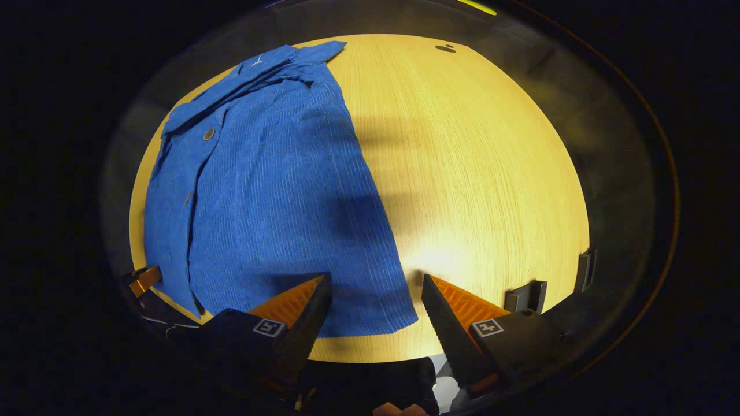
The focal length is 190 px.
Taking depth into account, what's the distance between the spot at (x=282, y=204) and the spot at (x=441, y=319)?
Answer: 16.1cm
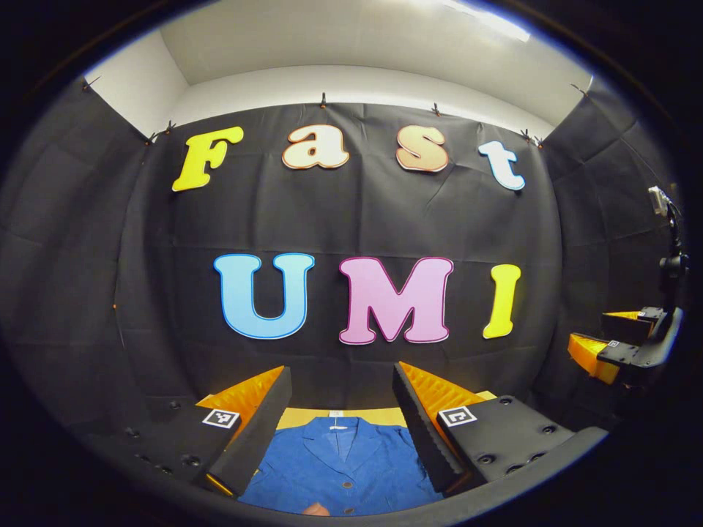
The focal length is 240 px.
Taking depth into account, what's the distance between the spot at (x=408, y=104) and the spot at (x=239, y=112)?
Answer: 84.6cm
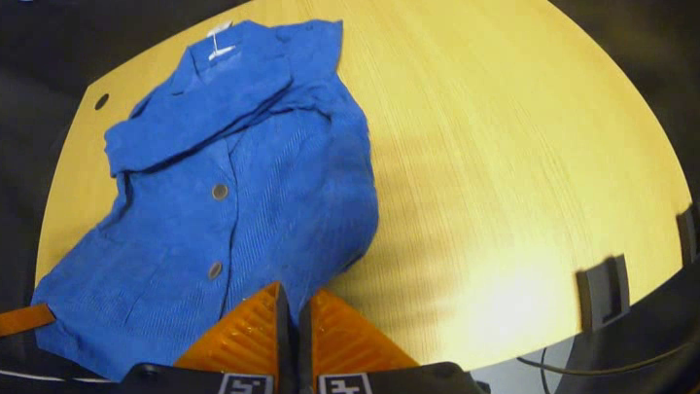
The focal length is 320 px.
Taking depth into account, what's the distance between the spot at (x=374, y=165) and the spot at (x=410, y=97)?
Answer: 11.4cm
